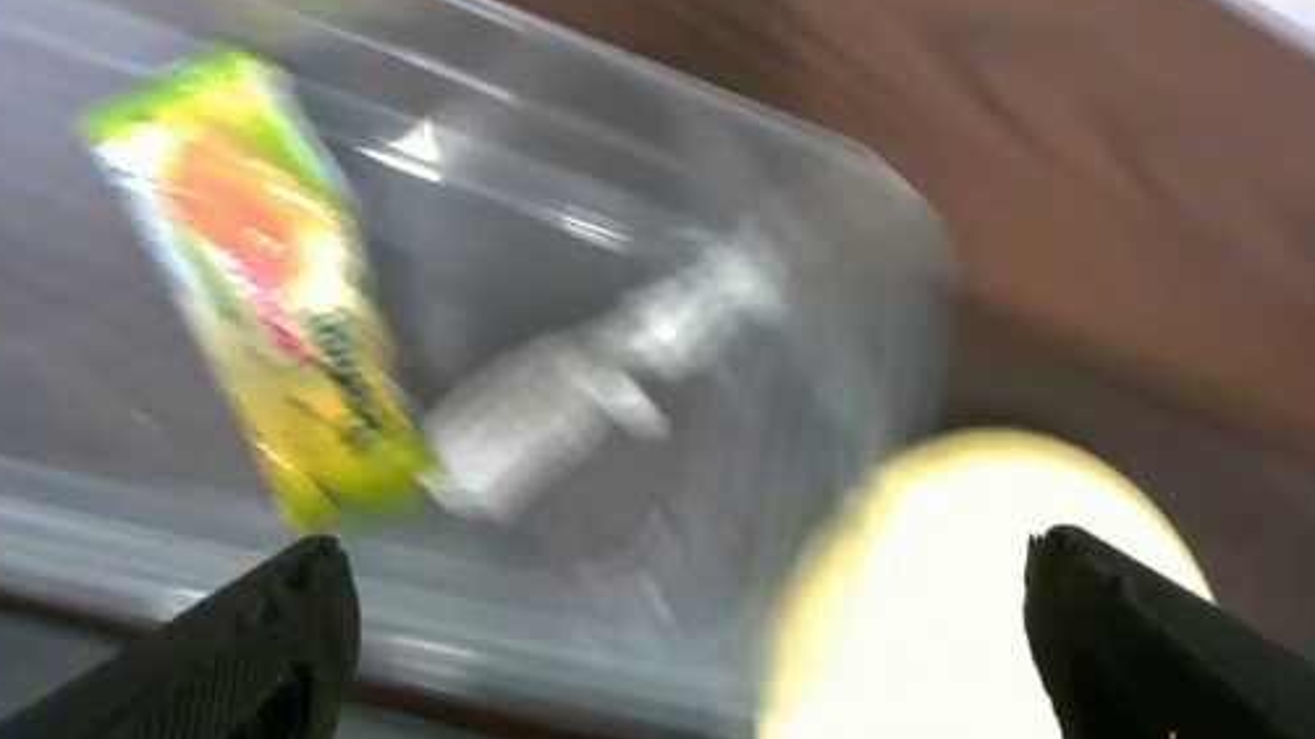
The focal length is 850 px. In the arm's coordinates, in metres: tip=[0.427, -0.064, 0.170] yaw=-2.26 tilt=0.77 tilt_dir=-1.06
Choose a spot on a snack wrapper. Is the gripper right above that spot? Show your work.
Snack wrapper: at (218, 166)
Spot straight below the gripper: (485, 523)
Error right in the image ≈ -0.081 m
Error up in the image ≈ 0.095 m
Image right, in the arm's axes = (cos(yaw), sin(yaw)) = (cos(-2.26), sin(-2.26)) = (-0.636, -0.772)
Image up, in the arm's axes = (-sin(yaw), cos(yaw)) = (0.772, -0.636)
Move = error right · image right + error up · image up = -0.081 · (-0.636, -0.772) + 0.095 · (0.772, -0.636) = (0.125, 0.002) m
Goal = tip + move = (0.427, -0.064) + (0.125, 0.002) = (0.552, -0.062) m
Length of the move = √(0.125² + 0.002²) = 0.125 m
Lined up (within 0.02 m)? 0.125 ≥ 0.02, so no
